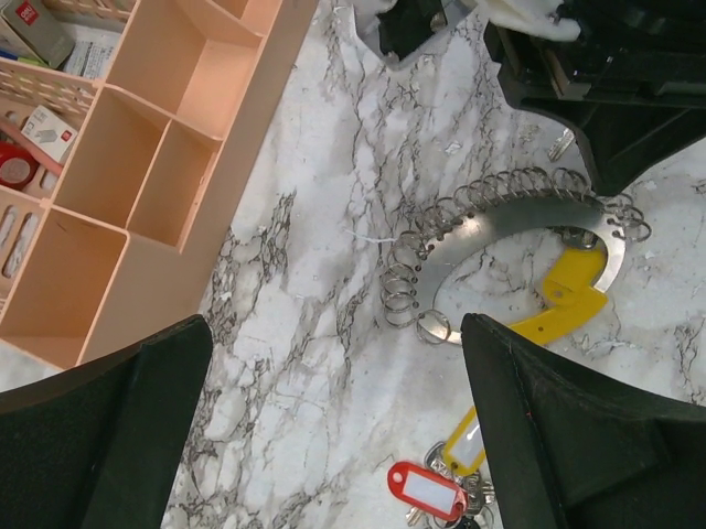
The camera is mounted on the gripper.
Depth-wise, how much farther is the yellow tag near column 468, row 438 than the point at column 160, row 477? A rough figure will do. Answer in a sentence. That's about 148 mm.
Please determine whether the point at column 382, row 362 is closer to the camera than the point at column 673, row 43. True or false? false
Is the point at column 322, row 120 nearer than 200 mm to the camera or not? True or false? false
I'd like to know the distance between the point at column 322, row 120 and the yellow tag near column 468, row 438. A rough figure will do. Tell me briefly. Around 240 mm, point to point.
Find out if the point at column 247, row 303 is farther than 600 mm from the camera
True or false? false
Find the depth of the point at column 610, row 251. A rough figure will do. Answer in a sentence. The camera is 261 mm from the point at column 610, row 251.
Calculate the distance from the point at column 673, row 43 to the point at column 241, row 401. A rough figure will do. Answer in a sentence. It comes to 294 mm.
From where this photo was taken, how far away is the point at column 241, row 401? A rough figure will do. Tell me briefly. 298 mm from the camera.
